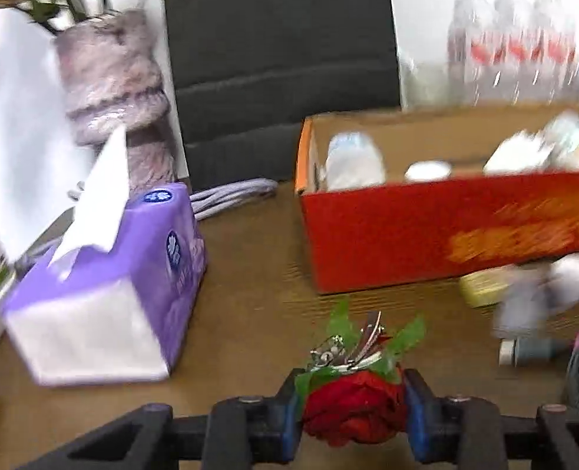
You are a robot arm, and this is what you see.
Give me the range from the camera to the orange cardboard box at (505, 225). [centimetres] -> 24.7 cm
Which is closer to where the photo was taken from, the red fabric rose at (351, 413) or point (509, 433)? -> point (509, 433)
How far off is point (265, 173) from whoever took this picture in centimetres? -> 52.0 cm
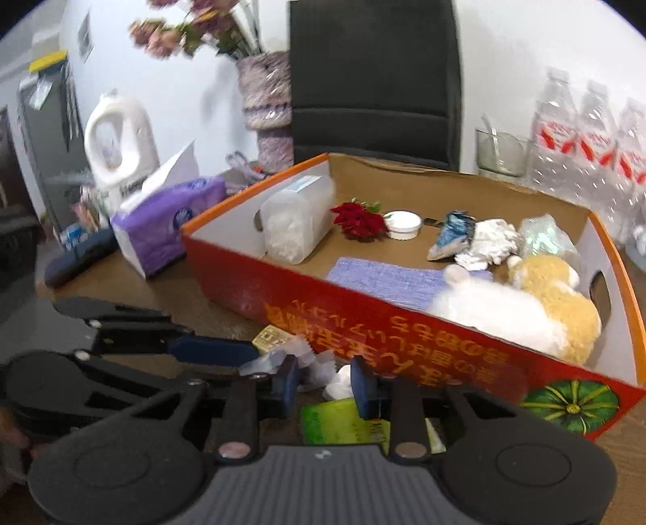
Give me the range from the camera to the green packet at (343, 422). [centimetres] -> 14.3 cm
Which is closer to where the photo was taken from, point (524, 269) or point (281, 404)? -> point (281, 404)
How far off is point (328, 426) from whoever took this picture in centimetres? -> 14.2 cm
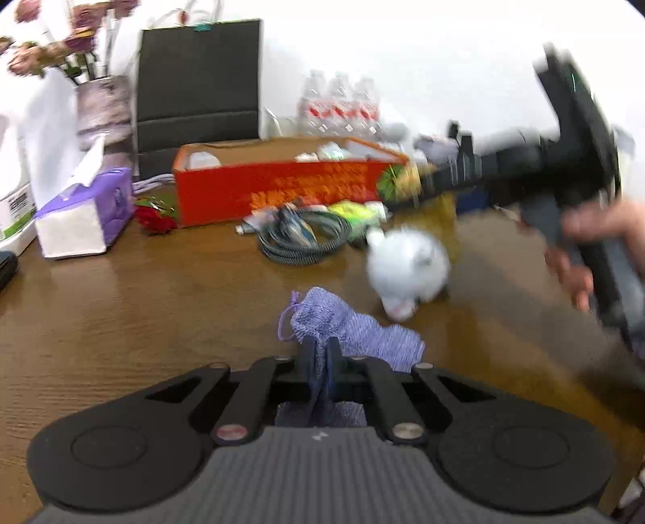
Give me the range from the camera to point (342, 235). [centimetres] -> 29.0 cm
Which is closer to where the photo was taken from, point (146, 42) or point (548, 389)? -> point (548, 389)
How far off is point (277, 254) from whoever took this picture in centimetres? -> 28.0 cm
